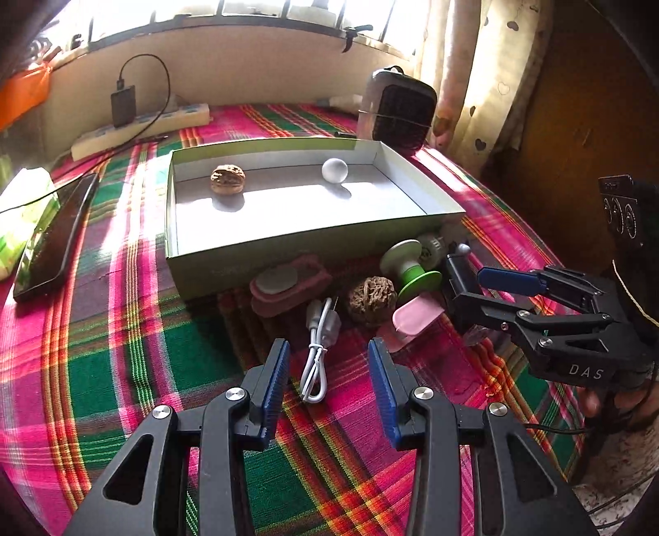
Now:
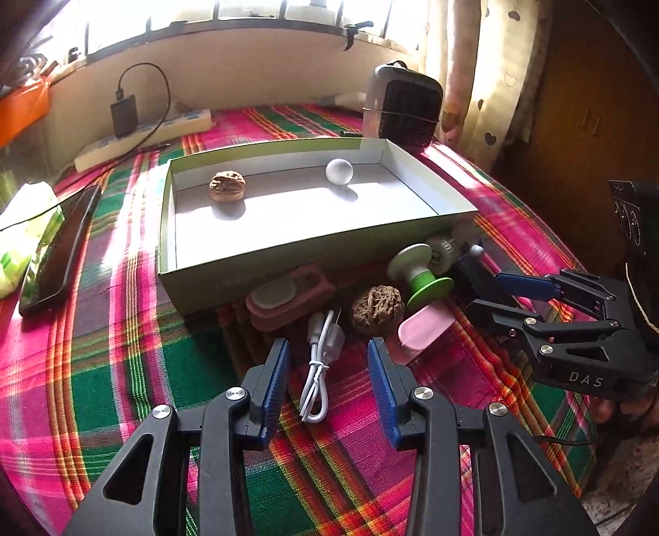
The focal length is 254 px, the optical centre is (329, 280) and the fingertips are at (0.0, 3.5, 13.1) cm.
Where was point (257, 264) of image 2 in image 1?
[260, 252]
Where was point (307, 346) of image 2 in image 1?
[306, 332]
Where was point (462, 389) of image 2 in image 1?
[450, 376]
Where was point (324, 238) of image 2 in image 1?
[324, 230]
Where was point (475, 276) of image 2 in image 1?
[463, 272]
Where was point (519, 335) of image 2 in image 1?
[511, 327]
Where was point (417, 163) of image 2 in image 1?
[409, 165]
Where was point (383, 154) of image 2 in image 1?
[376, 155]
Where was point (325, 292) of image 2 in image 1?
[323, 281]
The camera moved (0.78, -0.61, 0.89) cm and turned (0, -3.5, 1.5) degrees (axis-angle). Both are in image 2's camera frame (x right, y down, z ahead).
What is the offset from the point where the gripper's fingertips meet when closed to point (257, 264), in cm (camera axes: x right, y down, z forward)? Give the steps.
In image 1: (260, 252)
Lens distortion: small
With the camera's turn undone = (260, 252) rotated by (0, 3.5, -1.5) degrees = (276, 254)
Parallax in x = 276 - 257 = 19 px
Pixels from centre = 276 - 329 = -53 px
Depth = (focal length * move right - pixels from centre * move ahead) / parallax = (254 * 0.78 - (-53) * 0.89) / 19 = (198.12 - (-47.17)) / 19 = 245.29 / 19 = 12.9 cm
Right of the camera = (x - centre x) * depth / focal length = (257 - 329) * 12.9 / 254 = -3.7 cm
Down from the camera = (y - centre y) * depth / focal length = (264 - 280) * 12.9 / 254 = -0.8 cm
From the fingertips = (right, down, depth) - fingertips = (-3.7, -0.8, 12.9) - (0.0, 3.5, 13.1) = (-3.7, -4.3, -0.2) cm
If I closed now, would that point be between the fingertips? no
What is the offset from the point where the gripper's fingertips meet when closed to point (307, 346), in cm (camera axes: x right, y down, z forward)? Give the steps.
In image 1: (306, 332)
Lens distortion: small
With the camera's turn undone = (306, 332) rotated by (0, 3.5, -1.5) degrees = (323, 332)
Parallax in x = 323 - 307 = 16 px
Pixels from centre = 323 - 329 = -6 px
Depth = (focal length * move right - pixels from centre * move ahead) / parallax = (254 * 0.78 - (-6) * 0.89) / 16 = (198.12 - (-5.34)) / 16 = 203.46 / 16 = 12.7 cm
Right of the camera = (x - centre x) * depth / focal length = (307 - 329) * 12.7 / 254 = -1.1 cm
Down from the camera = (y - centre y) * depth / focal length = (346 - 280) * 12.7 / 254 = 3.3 cm
From the fingertips = (right, down, depth) - fingertips = (-1.1, 3.3, 12.7) - (0.0, 3.5, 13.1) = (-1.1, -0.2, -0.4) cm
If I closed now, would that point be between the fingertips? yes
